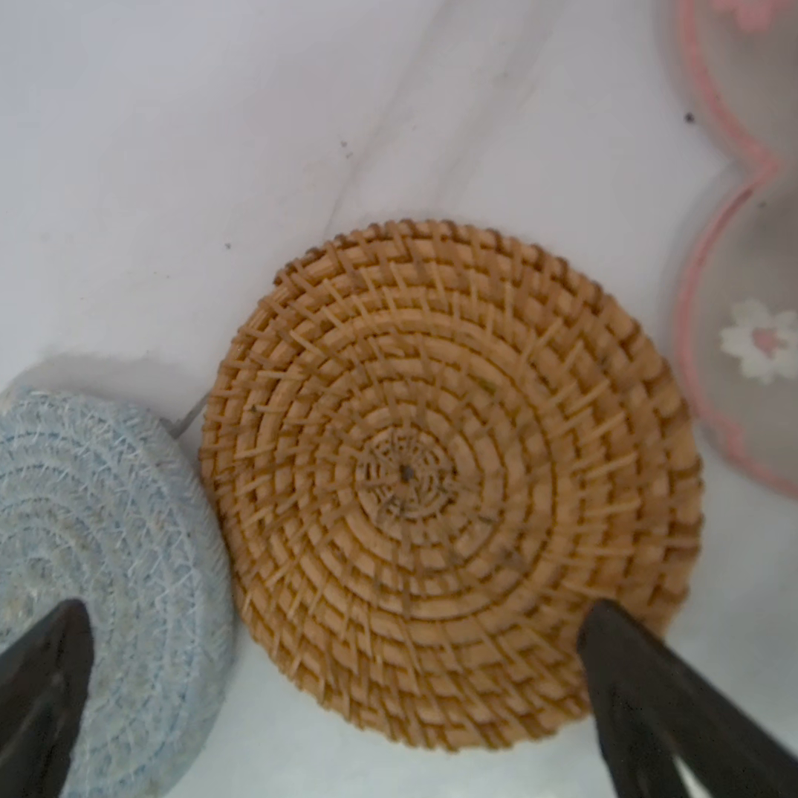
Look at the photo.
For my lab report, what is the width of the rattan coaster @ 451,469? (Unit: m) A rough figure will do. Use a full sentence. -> The estimated width of the rattan coaster @ 451,469 is 0.10 m.
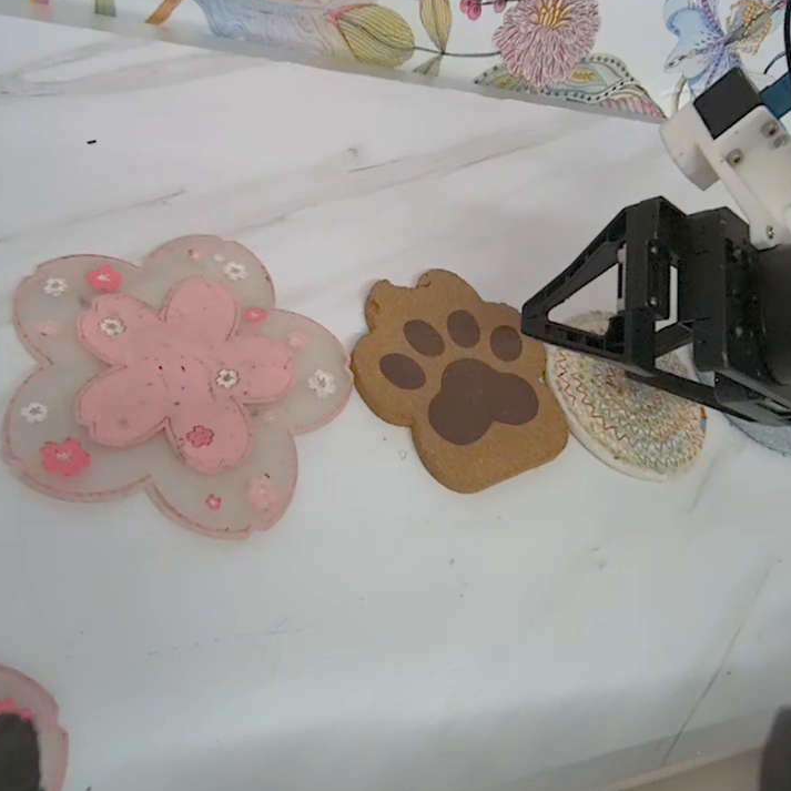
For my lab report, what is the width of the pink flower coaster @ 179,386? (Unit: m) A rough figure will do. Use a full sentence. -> The estimated width of the pink flower coaster @ 179,386 is 0.14 m.
